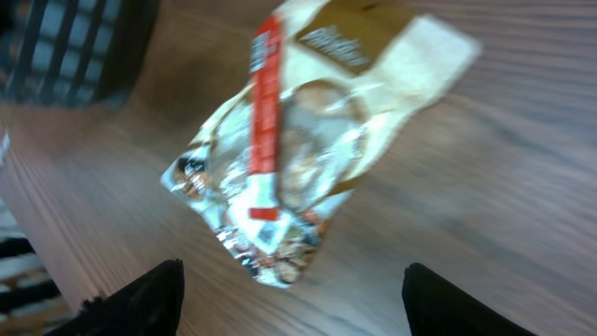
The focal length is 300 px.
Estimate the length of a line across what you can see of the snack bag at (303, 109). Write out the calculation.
Real size ≈ 12.3 cm
Edge pixels: (250, 67), (371, 164)
Apparent size = √((371 - 250)² + (164 - 67)²) = 155 px
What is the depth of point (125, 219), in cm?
36.6
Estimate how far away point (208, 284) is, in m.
0.29
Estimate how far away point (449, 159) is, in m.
0.19
